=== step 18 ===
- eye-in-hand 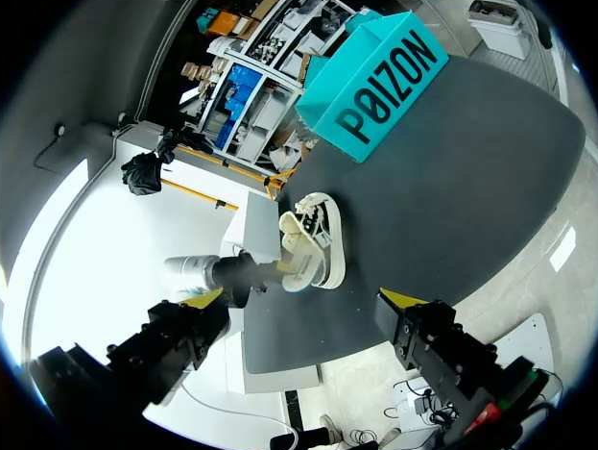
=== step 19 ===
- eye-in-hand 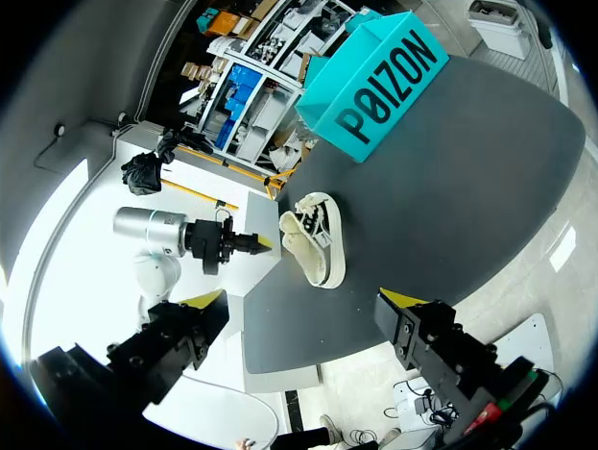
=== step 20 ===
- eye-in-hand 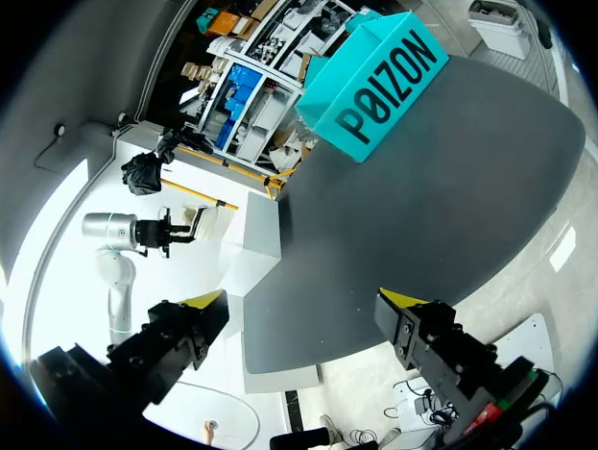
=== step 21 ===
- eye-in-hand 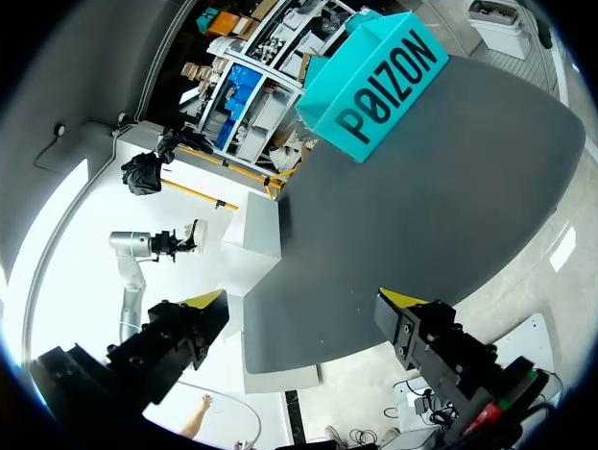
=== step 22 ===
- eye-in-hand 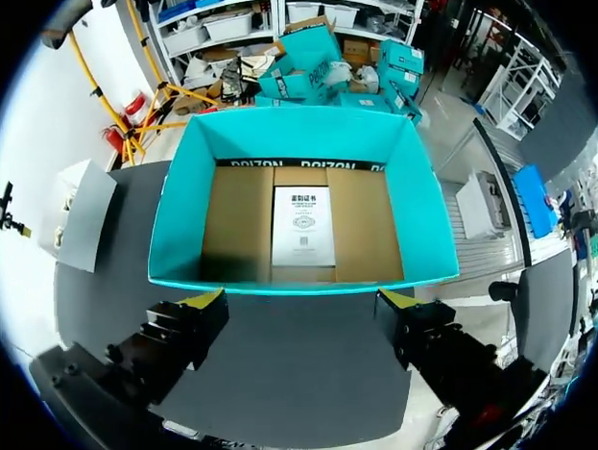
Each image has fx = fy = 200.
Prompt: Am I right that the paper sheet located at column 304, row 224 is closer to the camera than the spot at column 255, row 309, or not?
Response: No

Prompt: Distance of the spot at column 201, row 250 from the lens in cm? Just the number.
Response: 35.9

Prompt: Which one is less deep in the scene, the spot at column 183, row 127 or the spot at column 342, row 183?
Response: spot at column 342, row 183

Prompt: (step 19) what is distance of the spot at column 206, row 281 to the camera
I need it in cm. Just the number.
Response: 165.0

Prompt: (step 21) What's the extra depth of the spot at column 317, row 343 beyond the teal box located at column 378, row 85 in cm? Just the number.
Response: 7.8

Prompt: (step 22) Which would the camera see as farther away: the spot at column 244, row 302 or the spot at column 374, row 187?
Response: spot at column 374, row 187

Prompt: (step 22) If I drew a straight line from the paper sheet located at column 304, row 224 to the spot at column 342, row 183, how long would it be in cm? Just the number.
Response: 12.1

